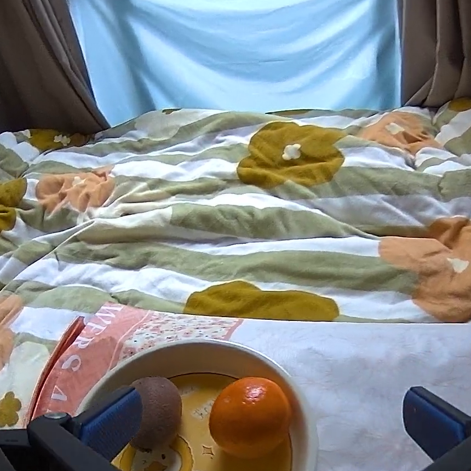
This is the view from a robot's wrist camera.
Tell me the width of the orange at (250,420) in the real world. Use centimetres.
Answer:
About 5.6 cm
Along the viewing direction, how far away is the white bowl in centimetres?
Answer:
About 34.9 cm
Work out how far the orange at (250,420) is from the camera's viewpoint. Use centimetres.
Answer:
About 27.0 cm
